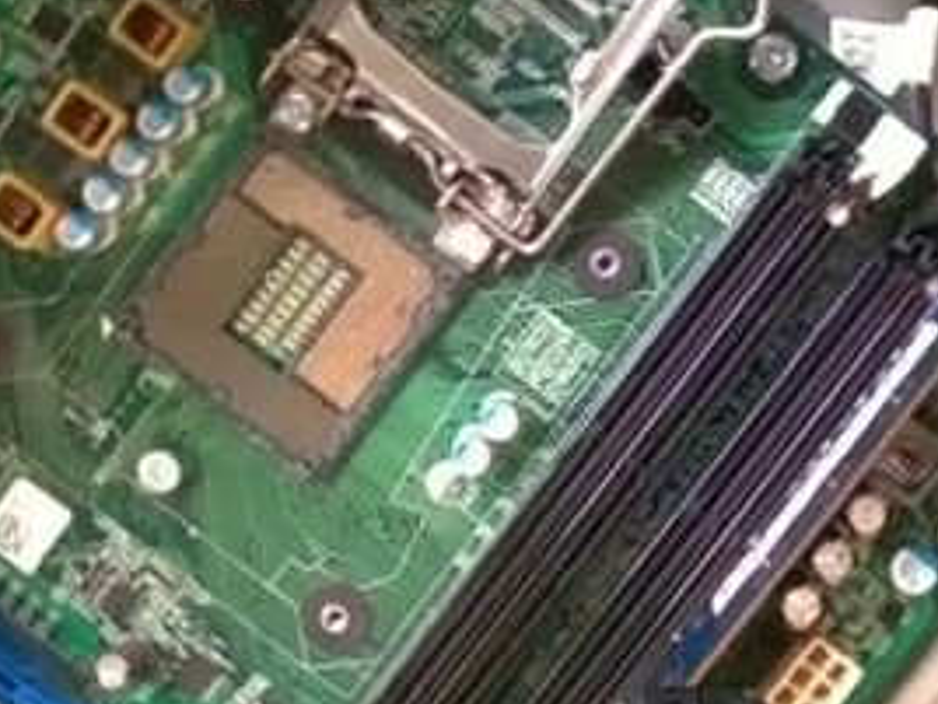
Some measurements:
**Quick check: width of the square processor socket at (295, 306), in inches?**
1.6

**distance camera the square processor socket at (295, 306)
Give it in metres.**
0.228

